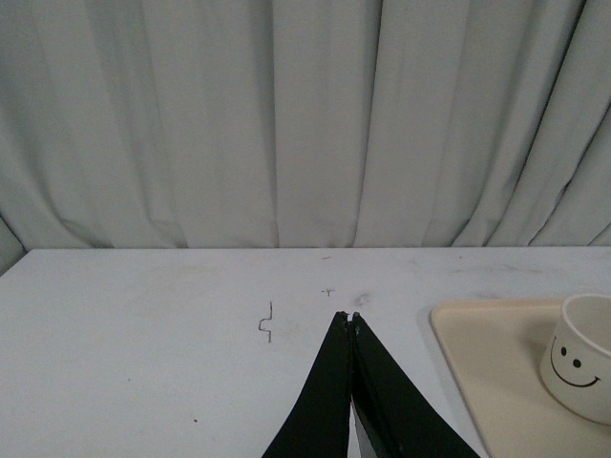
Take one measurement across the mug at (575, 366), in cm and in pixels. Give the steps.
Real span ~ 10.7 cm
Edge pixels: (575, 296), (575, 412)
Apparent span = 412 - 296 = 116 px
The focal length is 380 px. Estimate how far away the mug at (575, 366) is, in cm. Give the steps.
Depth = focal length * real span / apparent span = 380 * 10.7 / 116 = 35.1 cm
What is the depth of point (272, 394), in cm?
37.7
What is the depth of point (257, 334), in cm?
44.9
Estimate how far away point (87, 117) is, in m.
0.45
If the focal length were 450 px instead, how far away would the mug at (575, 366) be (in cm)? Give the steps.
Depth = focal length * real span / apparent span = 450 * 10.7 / 116 = 41.5 cm
